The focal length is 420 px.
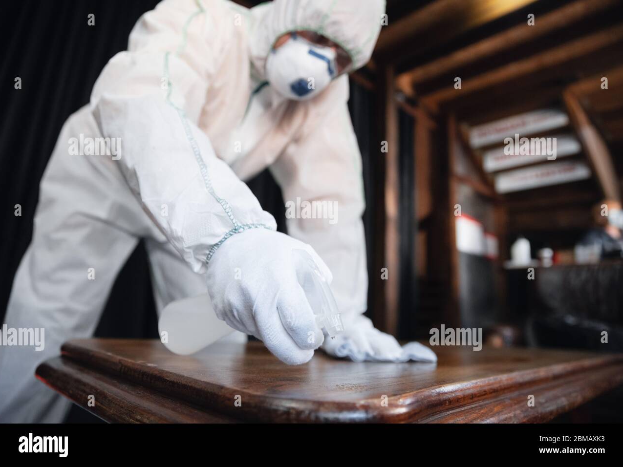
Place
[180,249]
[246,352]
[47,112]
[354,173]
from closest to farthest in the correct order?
1. [180,249]
2. [246,352]
3. [354,173]
4. [47,112]

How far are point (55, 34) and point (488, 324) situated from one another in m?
4.07

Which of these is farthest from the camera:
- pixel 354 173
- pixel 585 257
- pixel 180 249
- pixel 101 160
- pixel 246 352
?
pixel 585 257

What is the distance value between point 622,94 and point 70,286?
4.50 m

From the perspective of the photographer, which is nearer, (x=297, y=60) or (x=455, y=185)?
(x=297, y=60)

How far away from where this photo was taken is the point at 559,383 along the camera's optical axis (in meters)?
0.70

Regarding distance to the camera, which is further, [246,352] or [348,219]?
[348,219]

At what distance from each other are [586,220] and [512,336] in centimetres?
317

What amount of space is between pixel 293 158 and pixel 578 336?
1626 millimetres

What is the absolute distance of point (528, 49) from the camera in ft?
9.62

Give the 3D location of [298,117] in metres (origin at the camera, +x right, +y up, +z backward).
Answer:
(-0.03, 0.29, -1.07)

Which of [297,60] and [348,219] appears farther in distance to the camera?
[348,219]

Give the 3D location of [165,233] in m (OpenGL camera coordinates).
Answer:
(-0.19, 0.00, -0.54)

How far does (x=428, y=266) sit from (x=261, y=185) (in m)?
2.42

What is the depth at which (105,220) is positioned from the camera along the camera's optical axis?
0.98 metres

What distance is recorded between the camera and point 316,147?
111 cm

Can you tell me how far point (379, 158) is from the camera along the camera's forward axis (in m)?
3.11

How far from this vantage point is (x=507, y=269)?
309 centimetres

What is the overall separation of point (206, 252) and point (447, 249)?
372 cm

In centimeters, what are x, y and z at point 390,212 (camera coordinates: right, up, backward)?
(56, 15, -301)

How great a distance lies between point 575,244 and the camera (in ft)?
16.6

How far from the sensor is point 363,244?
1.15 metres

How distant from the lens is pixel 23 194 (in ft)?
4.83
